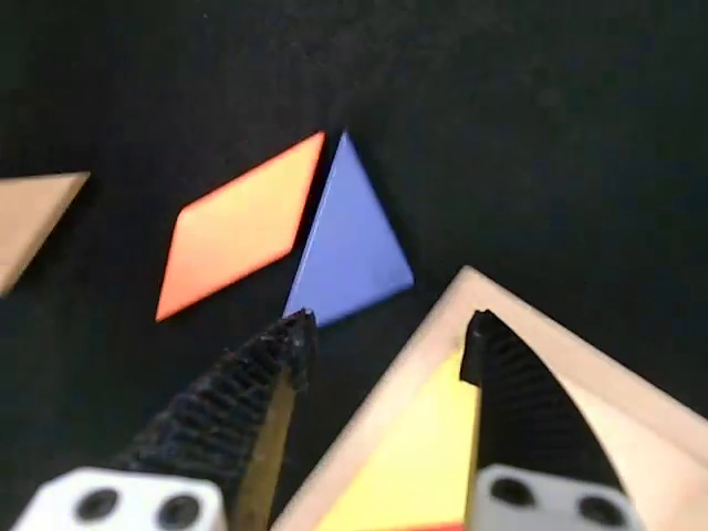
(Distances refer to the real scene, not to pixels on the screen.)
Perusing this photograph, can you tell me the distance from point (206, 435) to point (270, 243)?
0.078m

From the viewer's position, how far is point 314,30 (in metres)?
0.143

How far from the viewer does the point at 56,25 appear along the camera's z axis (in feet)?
0.473

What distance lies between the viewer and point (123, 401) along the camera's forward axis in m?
0.173

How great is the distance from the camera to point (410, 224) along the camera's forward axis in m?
0.155

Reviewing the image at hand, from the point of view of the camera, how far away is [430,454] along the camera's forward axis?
0.166 m

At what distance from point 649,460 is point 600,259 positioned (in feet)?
0.242

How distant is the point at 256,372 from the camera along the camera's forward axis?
104mm

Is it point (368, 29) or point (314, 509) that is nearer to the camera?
point (368, 29)

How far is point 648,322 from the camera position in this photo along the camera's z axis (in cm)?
16.1

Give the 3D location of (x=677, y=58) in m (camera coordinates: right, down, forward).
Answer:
(0.094, -0.057, 0.142)

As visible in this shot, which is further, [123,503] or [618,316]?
[618,316]

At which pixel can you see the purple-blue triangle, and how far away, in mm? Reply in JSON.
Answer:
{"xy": [351, 243], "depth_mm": 156}

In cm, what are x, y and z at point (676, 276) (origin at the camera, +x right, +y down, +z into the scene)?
(10.2, 0.6, 15.7)

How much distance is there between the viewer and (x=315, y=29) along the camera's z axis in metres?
0.143

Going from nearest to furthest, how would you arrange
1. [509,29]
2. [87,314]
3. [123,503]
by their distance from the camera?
[123,503]
[509,29]
[87,314]

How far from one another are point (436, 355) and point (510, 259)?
0.125ft

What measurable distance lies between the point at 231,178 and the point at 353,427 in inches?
3.63
